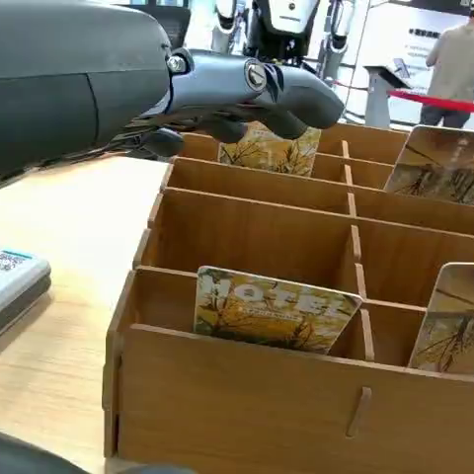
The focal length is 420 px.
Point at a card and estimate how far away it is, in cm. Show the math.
Pixel: (272, 309)
Edge pixels: (196, 298), (347, 325)
Size in pixels = √((347 − 196)² + (325 − 298)²) = 153 px
True size ≈ 4.5 cm
Depth = focal length × true size ÷ size in pixels = 420 × 4.5 ÷ 153 = 12.4 cm
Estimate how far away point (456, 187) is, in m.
0.187
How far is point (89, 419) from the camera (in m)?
0.168
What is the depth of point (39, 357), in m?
0.196
